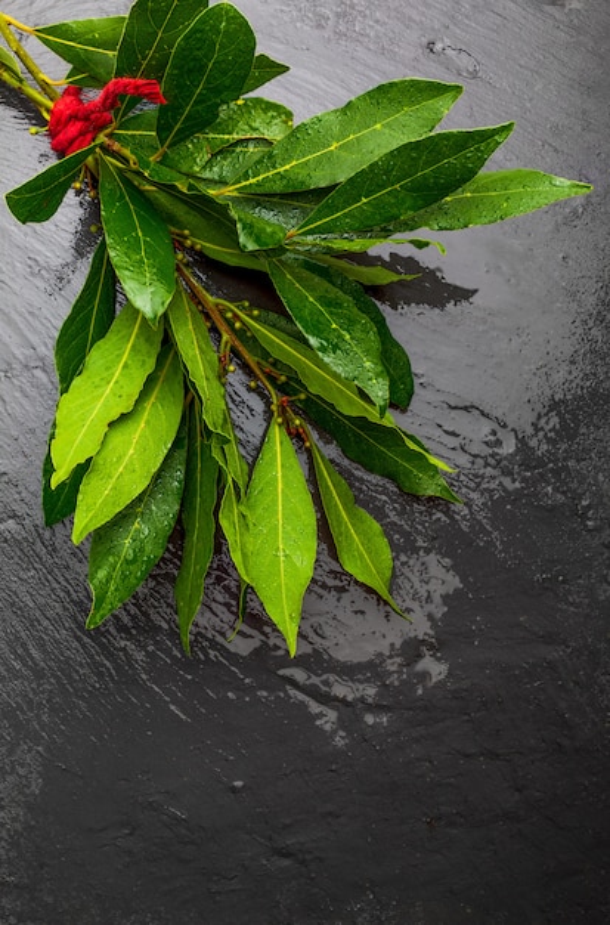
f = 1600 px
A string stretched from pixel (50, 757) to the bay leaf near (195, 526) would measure 108 mm.
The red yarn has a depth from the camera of 549 mm.
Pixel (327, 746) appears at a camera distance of 602 mm.
